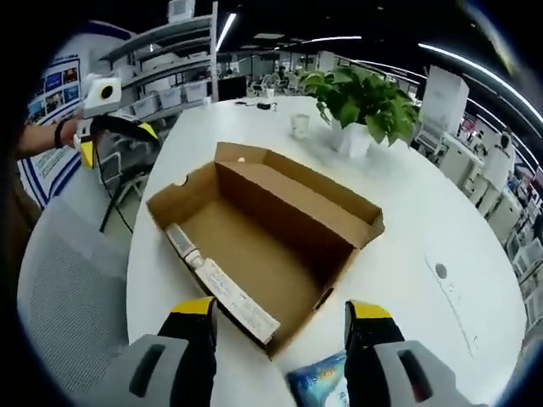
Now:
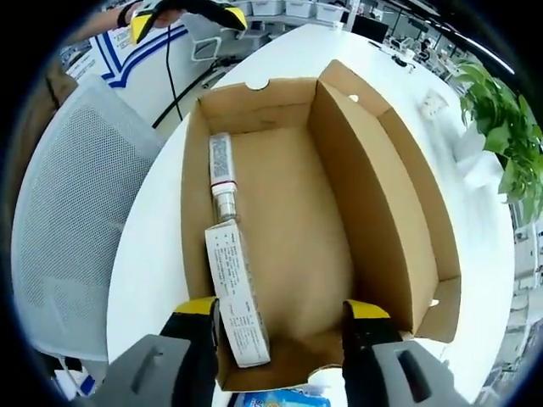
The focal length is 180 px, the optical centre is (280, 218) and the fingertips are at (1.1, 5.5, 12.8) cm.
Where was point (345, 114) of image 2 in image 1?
[241, 174]
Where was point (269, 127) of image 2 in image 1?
[199, 208]
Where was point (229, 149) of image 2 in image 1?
[182, 231]
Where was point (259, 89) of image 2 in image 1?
[183, 184]
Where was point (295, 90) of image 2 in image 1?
[204, 174]
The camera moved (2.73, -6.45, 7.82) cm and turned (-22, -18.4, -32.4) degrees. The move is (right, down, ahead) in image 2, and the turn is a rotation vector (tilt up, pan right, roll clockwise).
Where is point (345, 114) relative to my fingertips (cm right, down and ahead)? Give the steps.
In image 1: (241, 174)
Lens distortion: too large to triangulate
Depth by eye ≈ 15.6 cm
Right of the camera ≈ 6.8 cm
Down from the camera ≈ -10.9 cm
Offset = (right, down, depth) - fingertips = (6.8, -10.9, 15.6) - (1.1, 5.5, 12.8) = (5.7, -16.4, 2.8) cm
Between the fingers? no
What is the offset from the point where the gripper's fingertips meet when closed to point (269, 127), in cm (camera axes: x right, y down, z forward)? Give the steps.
In image 1: (199, 208)
Lens distortion: too large to triangulate
Depth by eye ≈ 23.8 cm
Right of the camera ≈ -1.6 cm
Down from the camera ≈ -13.3 cm
Offset = (right, down, depth) - fingertips = (-1.6, -13.3, 23.8) - (1.1, 5.5, 12.8) = (-2.7, -18.8, 11.0) cm
Between the fingers? no
